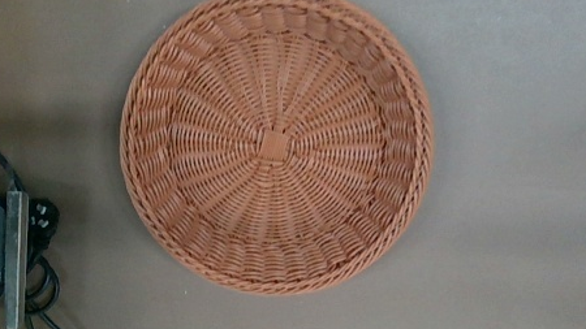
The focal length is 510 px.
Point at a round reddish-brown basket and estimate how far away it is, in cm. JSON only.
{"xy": [279, 131], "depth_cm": 50.3}
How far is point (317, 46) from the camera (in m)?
0.48
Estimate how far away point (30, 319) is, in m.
0.60
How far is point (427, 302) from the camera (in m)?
0.57
